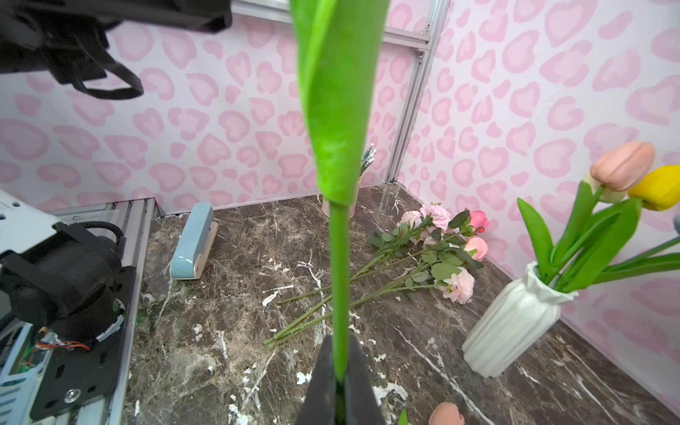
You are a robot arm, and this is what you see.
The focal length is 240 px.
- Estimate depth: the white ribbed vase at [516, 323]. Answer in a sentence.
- From the viewpoint of this photo, the white ribbed vase at [516, 323] is 30.2 centimetres away.
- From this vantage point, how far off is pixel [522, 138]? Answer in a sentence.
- In this image, the depth of pixel [522, 138] is roughly 52.4 centimetres.
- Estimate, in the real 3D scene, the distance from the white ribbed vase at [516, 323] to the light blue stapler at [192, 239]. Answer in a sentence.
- Measured point to point, the white ribbed vase at [516, 323] and the light blue stapler at [192, 239] are 50.9 centimetres apart.
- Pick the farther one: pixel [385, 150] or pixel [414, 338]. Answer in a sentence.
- Of pixel [385, 150] and pixel [414, 338], the one farther from the camera is pixel [385, 150].
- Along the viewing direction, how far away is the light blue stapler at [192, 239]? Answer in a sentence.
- The camera sees the light blue stapler at [192, 239] at a depth of 42.5 centimetres.
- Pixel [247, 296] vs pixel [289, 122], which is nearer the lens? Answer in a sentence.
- Pixel [247, 296] and pixel [289, 122] differ in depth, and the closer of them is pixel [247, 296].
